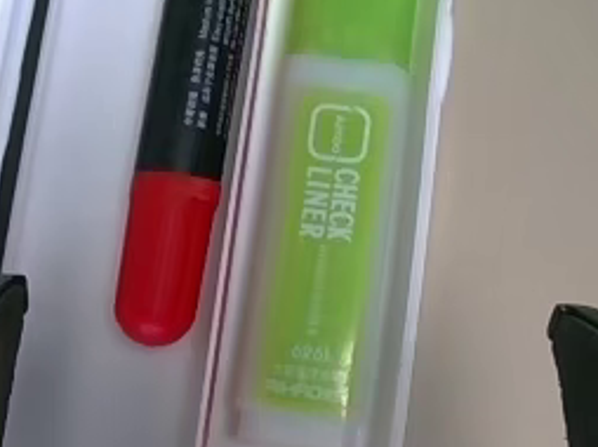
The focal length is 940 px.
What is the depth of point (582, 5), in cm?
19.7
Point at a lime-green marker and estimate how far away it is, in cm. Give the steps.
Location: (347, 83)
Opposite edges: (273, 170), (396, 187)
Size in the image = sqrt((396 - 273)^2 + (187 - 170)^2) = 124 px
Physical size ≈ 2.4 cm
Distance = focal length * physical size / size in the image = 940 * 2.4 / 124 = 18.2 cm
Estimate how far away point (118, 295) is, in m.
0.182
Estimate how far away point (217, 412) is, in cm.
18.2
